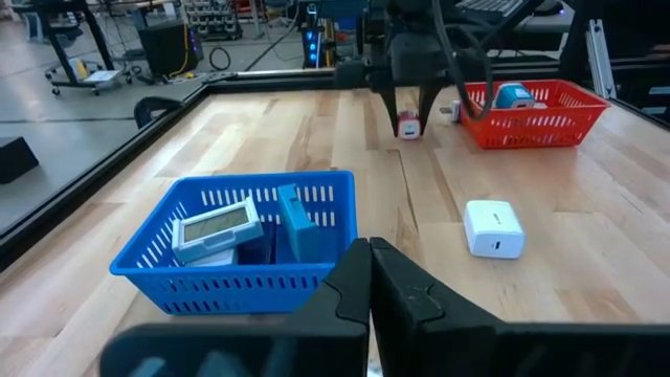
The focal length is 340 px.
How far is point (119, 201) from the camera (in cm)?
37.4
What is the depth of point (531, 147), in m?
0.429
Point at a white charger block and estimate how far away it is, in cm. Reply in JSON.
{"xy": [494, 231], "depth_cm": 26.3}
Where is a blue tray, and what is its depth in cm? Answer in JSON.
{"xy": [264, 288], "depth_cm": 21.2}
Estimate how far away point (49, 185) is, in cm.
204.0
